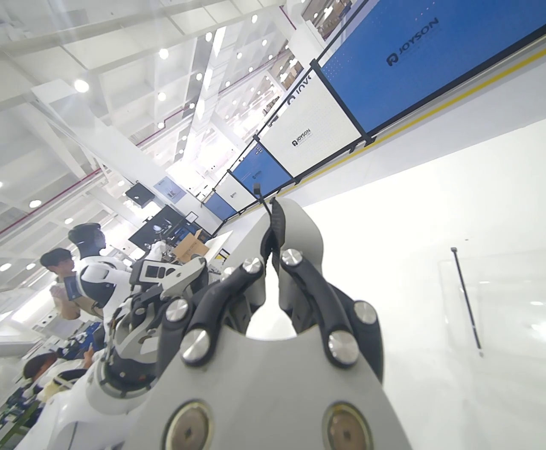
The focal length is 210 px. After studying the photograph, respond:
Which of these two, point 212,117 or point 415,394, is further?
point 212,117

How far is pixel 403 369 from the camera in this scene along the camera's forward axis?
8.27 inches

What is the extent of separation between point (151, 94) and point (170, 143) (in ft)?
4.95

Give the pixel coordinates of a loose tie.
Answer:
[466,298]

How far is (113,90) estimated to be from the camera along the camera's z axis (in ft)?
17.47

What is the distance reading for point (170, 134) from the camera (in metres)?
6.70

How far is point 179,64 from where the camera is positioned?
6166mm

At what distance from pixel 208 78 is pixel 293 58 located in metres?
3.33

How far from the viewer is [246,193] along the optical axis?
4226 millimetres

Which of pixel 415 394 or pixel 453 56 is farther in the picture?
pixel 453 56

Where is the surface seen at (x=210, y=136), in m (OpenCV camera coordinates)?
(-2.405, -2.897, 6.942)

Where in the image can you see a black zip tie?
(258, 193)

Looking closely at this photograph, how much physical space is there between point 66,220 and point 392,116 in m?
8.88

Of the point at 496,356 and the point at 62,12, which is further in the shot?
the point at 62,12

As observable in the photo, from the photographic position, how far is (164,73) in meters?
6.01

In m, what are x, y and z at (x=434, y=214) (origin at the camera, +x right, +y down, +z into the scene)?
(0.260, -0.003, 0.318)

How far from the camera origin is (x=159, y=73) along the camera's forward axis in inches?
232.95

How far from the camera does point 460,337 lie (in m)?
0.20

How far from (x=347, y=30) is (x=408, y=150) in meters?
1.28
